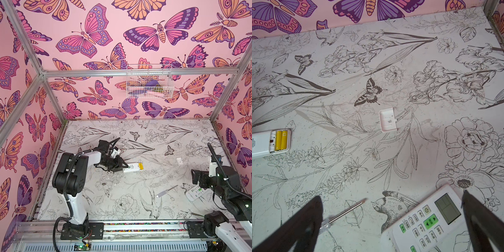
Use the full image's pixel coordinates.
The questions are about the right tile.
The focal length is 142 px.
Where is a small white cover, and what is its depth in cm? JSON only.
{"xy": [388, 120], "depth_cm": 33.2}
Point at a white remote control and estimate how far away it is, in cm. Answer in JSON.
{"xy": [252, 146], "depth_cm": 32.5}
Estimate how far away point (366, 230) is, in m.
0.249
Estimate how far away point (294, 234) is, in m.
0.069
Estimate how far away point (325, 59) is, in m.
0.452
